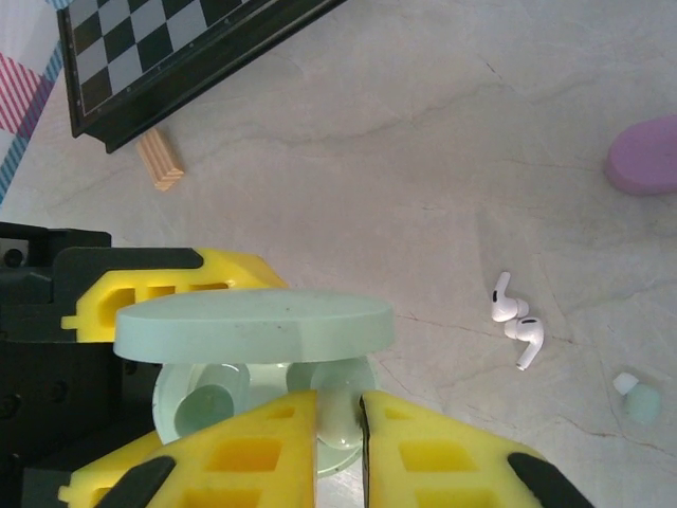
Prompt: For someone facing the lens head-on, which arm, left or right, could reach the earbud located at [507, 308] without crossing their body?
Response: left

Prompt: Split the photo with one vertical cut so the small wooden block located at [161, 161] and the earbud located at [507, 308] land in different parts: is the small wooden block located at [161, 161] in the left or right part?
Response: left

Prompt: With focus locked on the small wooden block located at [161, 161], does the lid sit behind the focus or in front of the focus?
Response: in front of the focus

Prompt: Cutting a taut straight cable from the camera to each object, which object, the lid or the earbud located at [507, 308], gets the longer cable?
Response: the earbud

